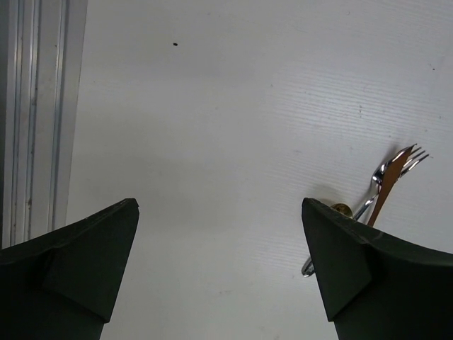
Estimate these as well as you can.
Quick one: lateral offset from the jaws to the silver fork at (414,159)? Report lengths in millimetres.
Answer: 216 mm right
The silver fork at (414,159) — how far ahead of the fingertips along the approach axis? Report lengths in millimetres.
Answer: Approx. 125 mm
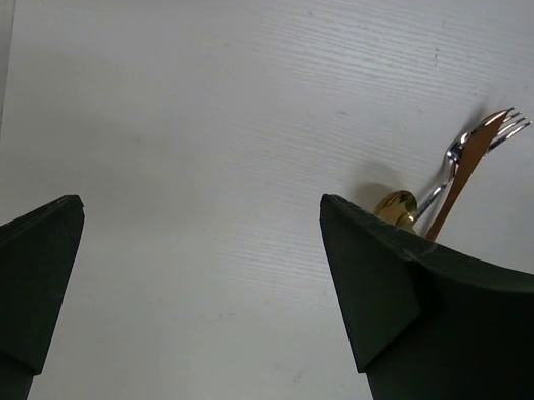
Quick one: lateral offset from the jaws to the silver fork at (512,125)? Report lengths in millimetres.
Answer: 241 mm right
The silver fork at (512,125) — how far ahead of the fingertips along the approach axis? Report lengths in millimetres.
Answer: Approx. 134 mm
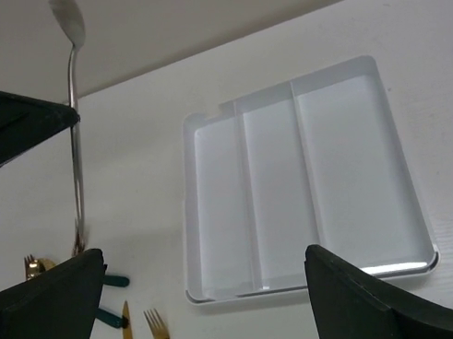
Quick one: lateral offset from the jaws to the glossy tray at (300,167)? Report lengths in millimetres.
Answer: 111 mm right
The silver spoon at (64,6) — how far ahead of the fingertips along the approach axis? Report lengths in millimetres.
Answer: Approx. 205 mm
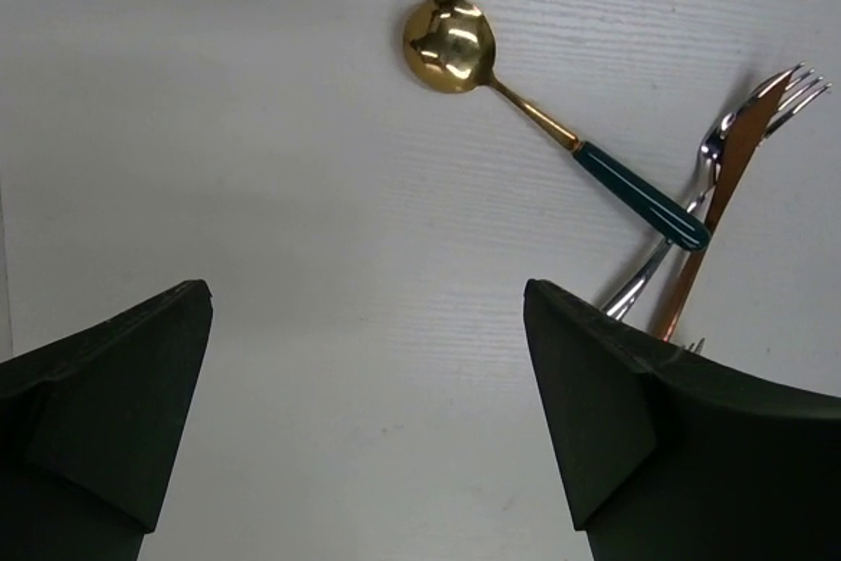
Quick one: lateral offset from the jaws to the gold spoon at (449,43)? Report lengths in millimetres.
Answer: 35 mm right
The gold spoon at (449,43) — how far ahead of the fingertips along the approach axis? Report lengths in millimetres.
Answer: Approx. 141 mm
